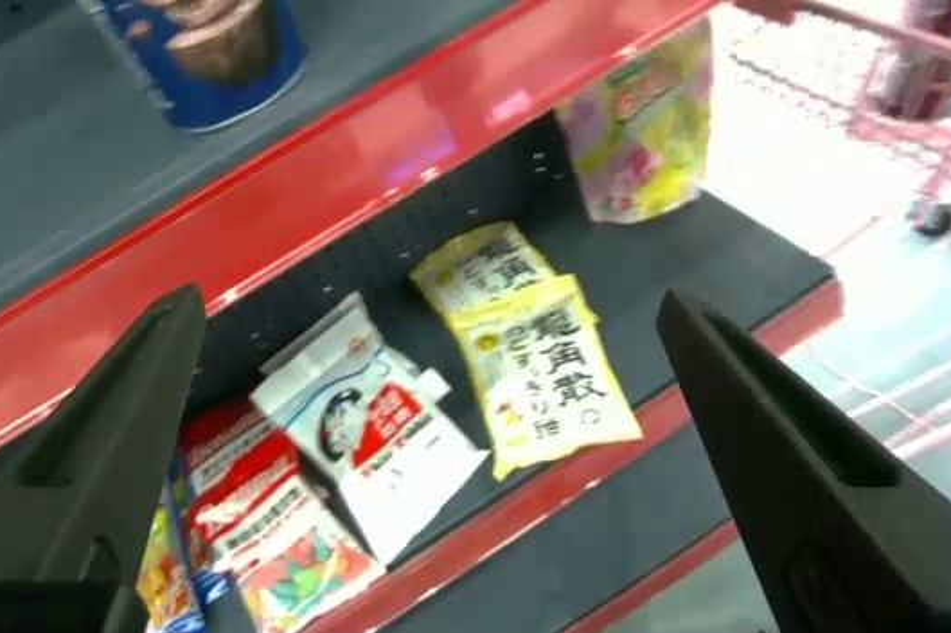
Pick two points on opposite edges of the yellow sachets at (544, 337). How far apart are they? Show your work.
Real size ~ 13.6 cm
Edge pixels: (470, 370), (596, 316)
Apparent size = sqrt((596 - 470)**2 + (370 - 316)**2) = 137 px
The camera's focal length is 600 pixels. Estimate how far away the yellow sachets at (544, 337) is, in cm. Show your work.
Distance = focal length * real size / apparent size = 600 * 13.6 / 137 = 59.6 cm
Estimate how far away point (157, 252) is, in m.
0.214
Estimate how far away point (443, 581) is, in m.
0.567
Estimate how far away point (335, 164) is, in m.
0.219
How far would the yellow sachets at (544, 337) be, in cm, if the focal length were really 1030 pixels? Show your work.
Distance = focal length * real size / apparent size = 1030 * 13.6 / 137 = 102.2 cm
